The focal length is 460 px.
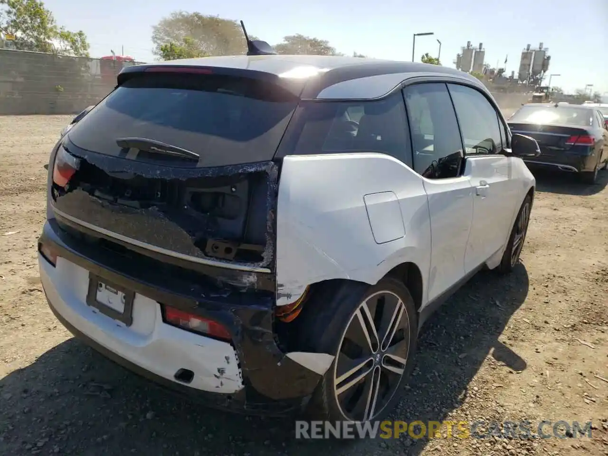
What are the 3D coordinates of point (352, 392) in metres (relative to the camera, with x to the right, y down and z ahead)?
(0.23, 0.79, 2.24)

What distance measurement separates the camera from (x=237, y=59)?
2.43 m

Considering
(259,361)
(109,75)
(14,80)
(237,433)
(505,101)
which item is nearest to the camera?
(259,361)

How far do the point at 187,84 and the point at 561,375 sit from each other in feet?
9.34

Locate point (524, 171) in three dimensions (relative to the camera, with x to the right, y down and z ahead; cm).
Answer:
(194, -50, 409)

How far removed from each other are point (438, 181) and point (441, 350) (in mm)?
1230

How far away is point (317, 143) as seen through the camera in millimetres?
1915

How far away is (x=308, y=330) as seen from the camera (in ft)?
6.12

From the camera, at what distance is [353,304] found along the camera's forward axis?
77.4 inches

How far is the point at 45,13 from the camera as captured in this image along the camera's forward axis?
30688 millimetres

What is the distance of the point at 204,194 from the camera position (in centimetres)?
180

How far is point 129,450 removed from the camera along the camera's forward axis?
212 cm

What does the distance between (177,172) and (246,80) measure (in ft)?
1.84

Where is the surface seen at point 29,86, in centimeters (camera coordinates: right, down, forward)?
(-1021, -528, 1725)

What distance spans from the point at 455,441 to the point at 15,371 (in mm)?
2406

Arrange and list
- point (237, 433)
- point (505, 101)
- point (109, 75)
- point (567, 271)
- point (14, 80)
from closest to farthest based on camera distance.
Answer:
point (237, 433) < point (567, 271) < point (14, 80) < point (109, 75) < point (505, 101)

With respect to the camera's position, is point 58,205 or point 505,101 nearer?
point 58,205

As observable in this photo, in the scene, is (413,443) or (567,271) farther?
(567,271)

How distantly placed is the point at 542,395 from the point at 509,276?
6.25ft

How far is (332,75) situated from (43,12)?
35.8m

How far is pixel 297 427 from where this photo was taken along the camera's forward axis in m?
2.31

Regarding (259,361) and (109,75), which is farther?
(109,75)

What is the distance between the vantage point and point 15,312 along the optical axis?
3137mm
